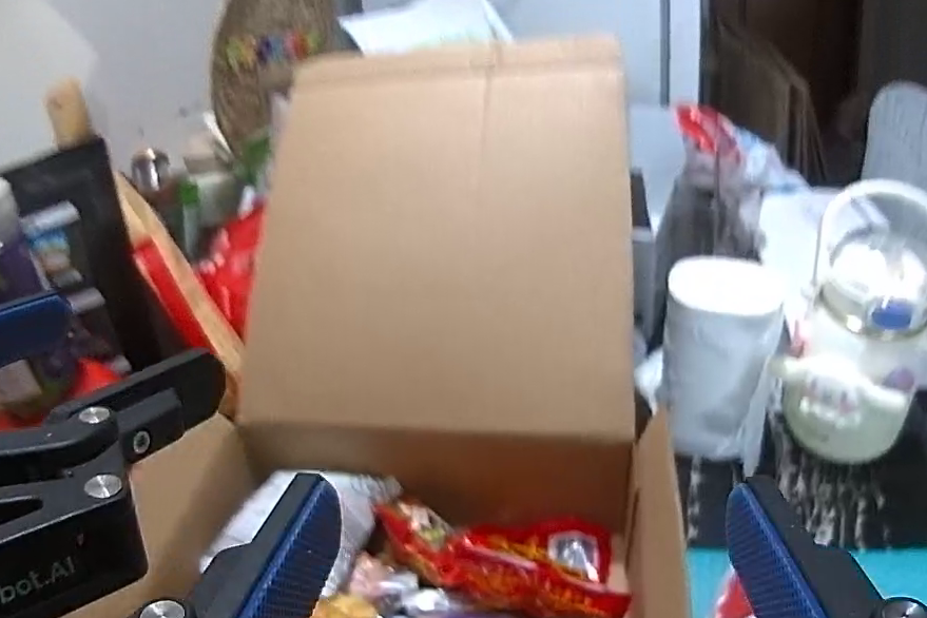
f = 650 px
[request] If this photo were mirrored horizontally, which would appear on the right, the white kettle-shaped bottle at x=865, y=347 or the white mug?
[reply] the white mug
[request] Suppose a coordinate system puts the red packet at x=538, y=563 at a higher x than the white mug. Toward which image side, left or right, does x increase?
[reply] left
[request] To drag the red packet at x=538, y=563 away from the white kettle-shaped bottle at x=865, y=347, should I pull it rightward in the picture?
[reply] no
